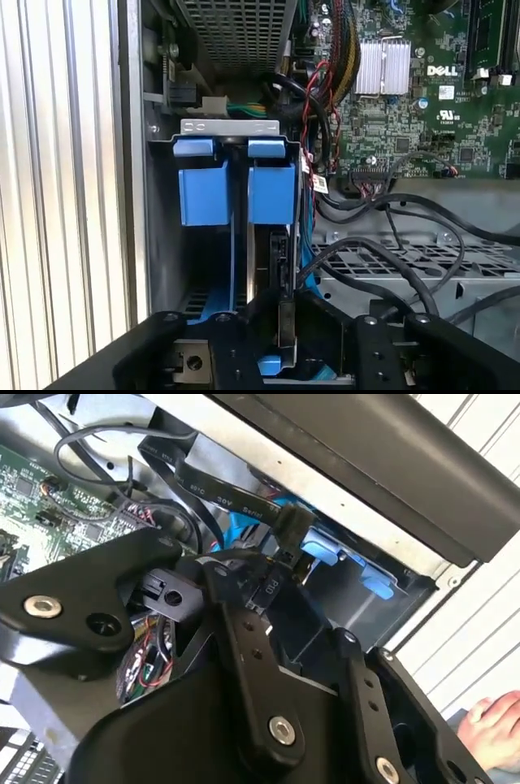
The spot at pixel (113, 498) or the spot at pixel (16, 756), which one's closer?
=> The spot at pixel (113, 498)
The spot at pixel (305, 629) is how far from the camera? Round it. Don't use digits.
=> Thirteen centimetres
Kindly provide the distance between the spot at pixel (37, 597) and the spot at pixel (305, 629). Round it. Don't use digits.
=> Nine centimetres
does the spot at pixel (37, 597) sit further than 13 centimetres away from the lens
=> No
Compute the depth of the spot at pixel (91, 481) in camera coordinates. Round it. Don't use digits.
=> Twenty-five centimetres
